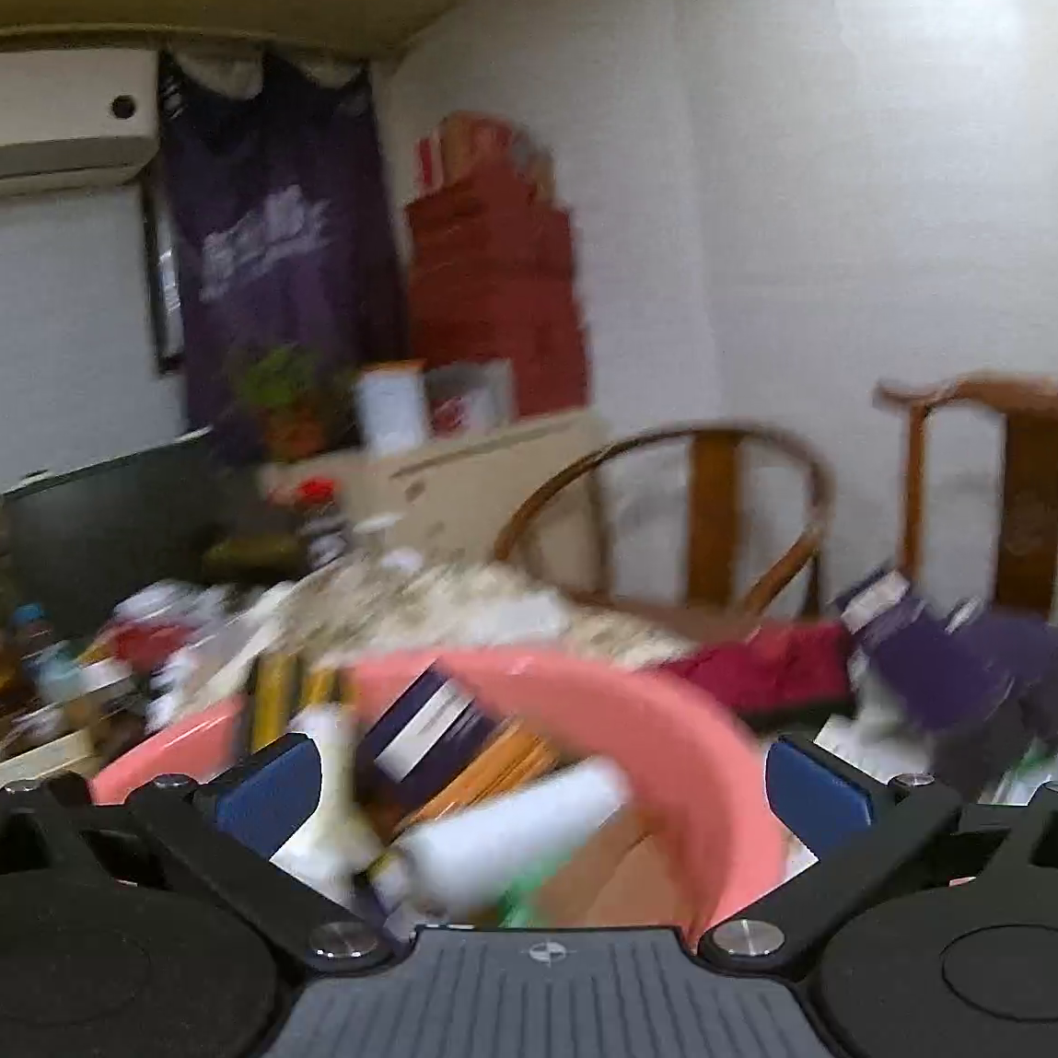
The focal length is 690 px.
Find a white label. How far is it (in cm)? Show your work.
Location: (442, 710)
Endpoints: (386, 772), (460, 690)
Apparent size = sqrt((460 - 386)^2 + (772 - 690)^2) = 110 px
Real size ≈ 5.3 cm
Depth = focal length * real size / apparent size = 690 * 5.3 / 110 = 33.2 cm
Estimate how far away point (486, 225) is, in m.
1.328
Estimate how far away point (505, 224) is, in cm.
137.3
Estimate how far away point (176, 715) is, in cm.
59.6
